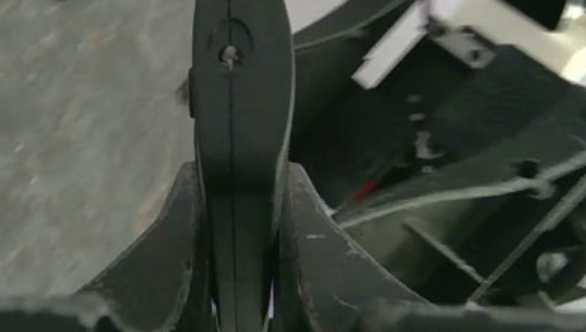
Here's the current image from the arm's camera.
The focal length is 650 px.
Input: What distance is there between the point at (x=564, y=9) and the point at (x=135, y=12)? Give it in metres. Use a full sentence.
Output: The distance separating the point at (x=564, y=9) and the point at (x=135, y=12) is roughly 0.439 m.
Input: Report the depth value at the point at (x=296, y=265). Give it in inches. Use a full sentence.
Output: The estimated depth of the point at (x=296, y=265) from the camera is 3.5 in.
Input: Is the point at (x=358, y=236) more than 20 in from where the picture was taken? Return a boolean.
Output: False
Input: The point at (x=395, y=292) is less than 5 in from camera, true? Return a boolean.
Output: True
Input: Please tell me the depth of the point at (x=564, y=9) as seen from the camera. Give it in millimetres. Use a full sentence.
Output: From the lens, the point at (x=564, y=9) is about 262 mm away.
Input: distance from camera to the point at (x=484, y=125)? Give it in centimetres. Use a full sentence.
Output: From the lens, the point at (x=484, y=125) is about 25.6 cm away.
